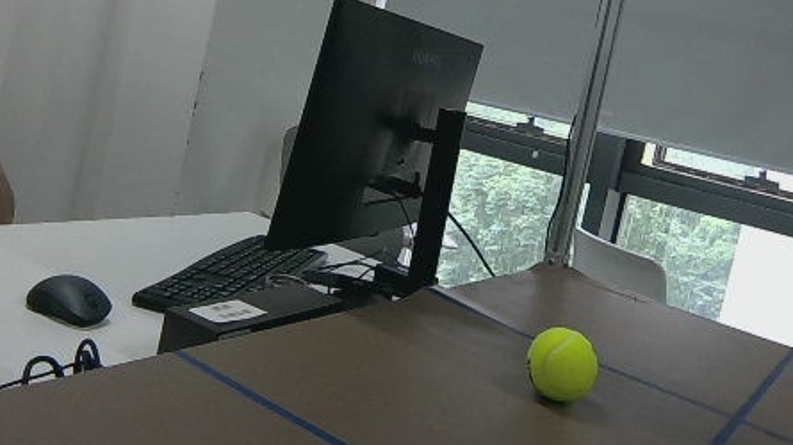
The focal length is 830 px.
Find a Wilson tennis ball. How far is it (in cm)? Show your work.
Location: (562, 356)
Edge pixels: (563, 328), (563, 401)
Apparent size = 401 − 328 = 73 px
Real size ≈ 6.6 cm
Distance = focal length × real size ÷ apparent size = 830 × 6.6 ÷ 73 = 75.0 cm
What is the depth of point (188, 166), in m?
2.17
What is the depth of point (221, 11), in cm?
215.8
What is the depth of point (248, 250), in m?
1.37
